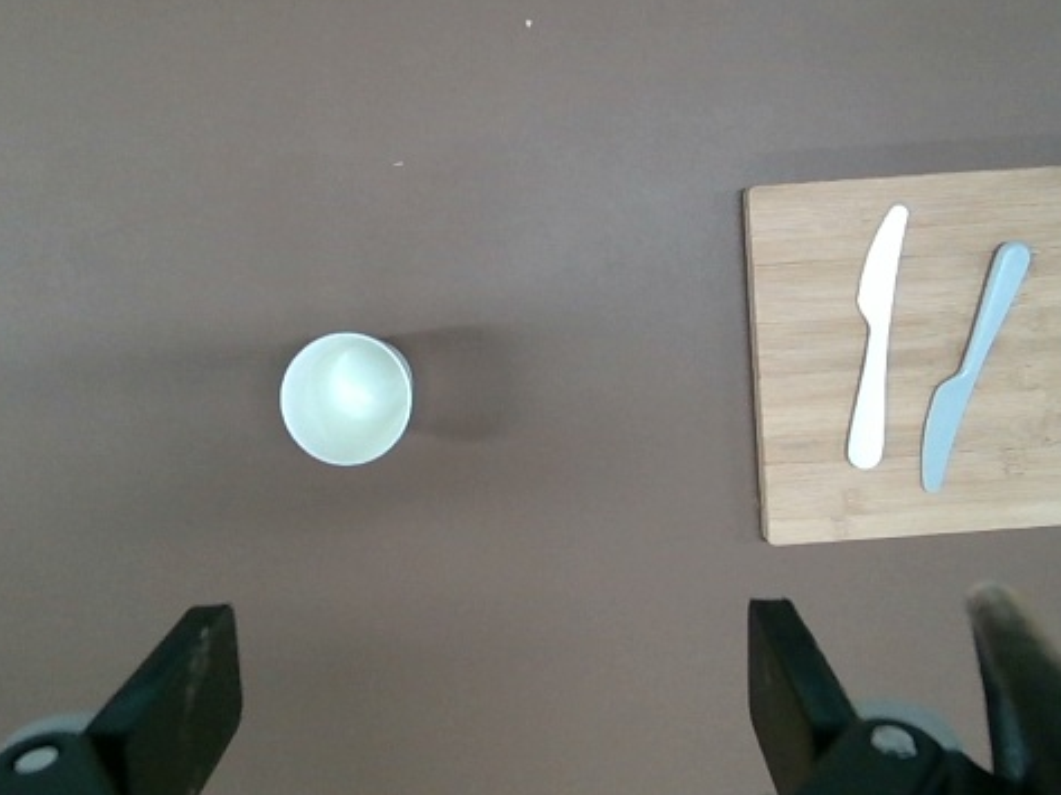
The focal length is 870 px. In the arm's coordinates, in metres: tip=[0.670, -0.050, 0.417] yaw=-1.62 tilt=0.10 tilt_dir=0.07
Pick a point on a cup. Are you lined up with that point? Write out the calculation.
Cup: pixel (348, 390)
Going straight down, the gripper lands at: (535, 377)
Gap right in the picture: about -0.126 m
Gap up in the picture: about -0.007 m
Picture right, in the arm's axes = (cos(yaw), sin(yaw)) = (cos(-1.62), sin(-1.62)) = (-0.049, -0.999)
Picture up, in the arm's axes = (-sin(yaw), cos(yaw)) = (0.999, -0.049)
Move = gap right * picture right + gap up * picture up = -0.126 * (-0.049, -0.999) + (-0.007) * (0.999, -0.049) = (-0.001, 0.126) m
Goal = tip + move = (0.670, -0.050) + (-0.001, 0.126) = (0.669, 0.076) m
Distance to move = sqrt((-0.001)^2 + 0.126^2) = 0.126 m
Lined up (within 0.02 m)? 0.126 >= 0.02, so no
